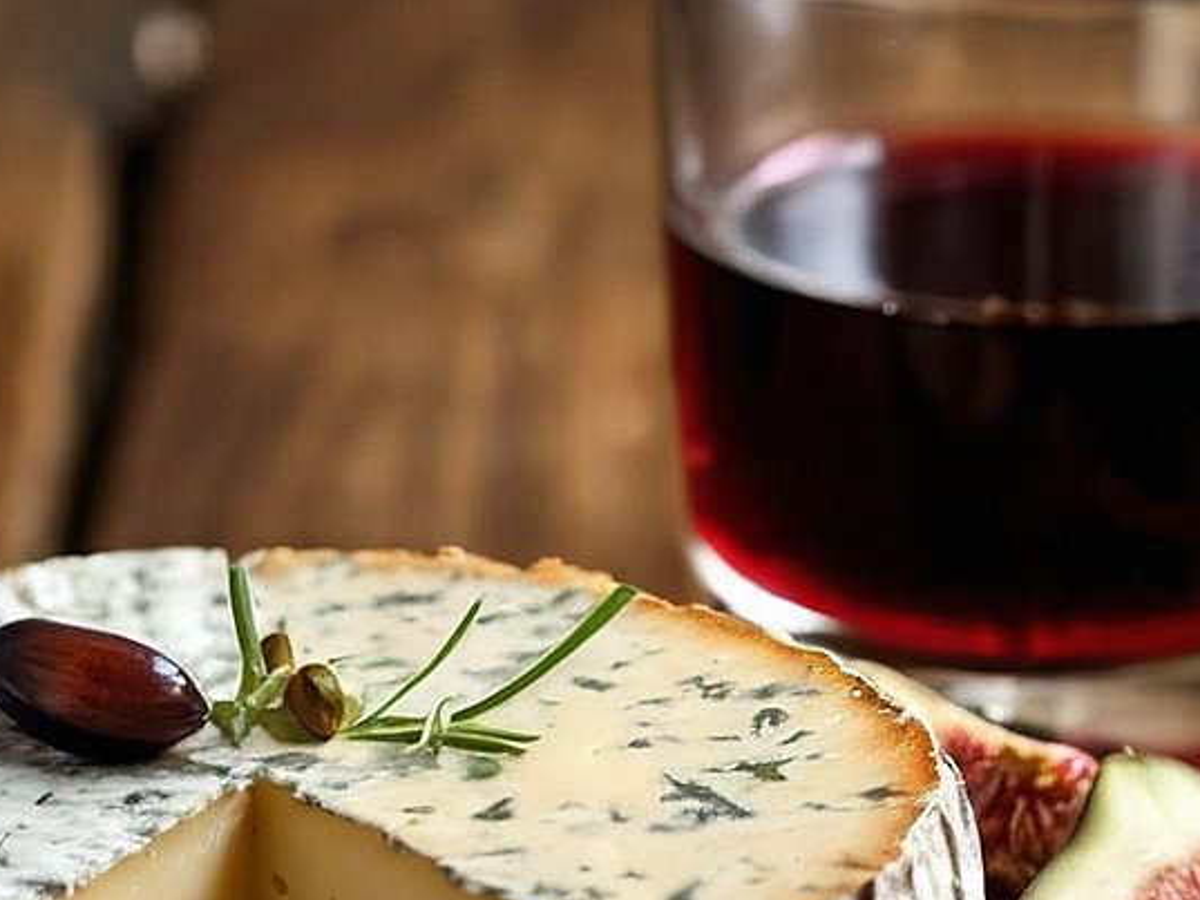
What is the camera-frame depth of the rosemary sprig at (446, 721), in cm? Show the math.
Edge pixels: (227, 574), (634, 598)
Real size across the line of sight ≈ 3.9 cm
Apparent size = √((634 − 227)² + (598 − 574)²) = 408 px
Focal length ≈ 9440 px
Depth = focal length × real size / apparent size = 9440 × 3.9 / 408 = 90.2 cm
